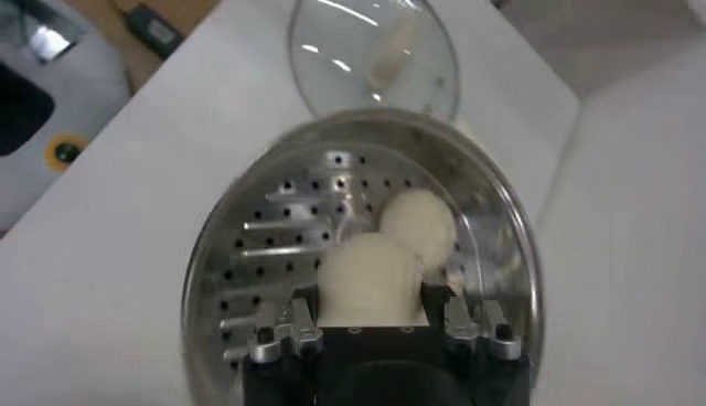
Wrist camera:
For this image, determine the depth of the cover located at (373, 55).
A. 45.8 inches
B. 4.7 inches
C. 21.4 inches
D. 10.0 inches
C.
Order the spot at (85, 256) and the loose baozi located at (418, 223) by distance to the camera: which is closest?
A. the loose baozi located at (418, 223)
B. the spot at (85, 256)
A.
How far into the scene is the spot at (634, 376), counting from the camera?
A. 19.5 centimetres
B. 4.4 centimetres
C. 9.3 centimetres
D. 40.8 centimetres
D.
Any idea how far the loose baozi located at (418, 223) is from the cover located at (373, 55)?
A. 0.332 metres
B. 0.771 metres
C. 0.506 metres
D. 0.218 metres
A.
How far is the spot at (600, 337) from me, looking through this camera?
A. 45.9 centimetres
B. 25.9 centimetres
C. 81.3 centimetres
A.
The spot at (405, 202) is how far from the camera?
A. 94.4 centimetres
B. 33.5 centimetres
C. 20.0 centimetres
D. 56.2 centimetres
B.
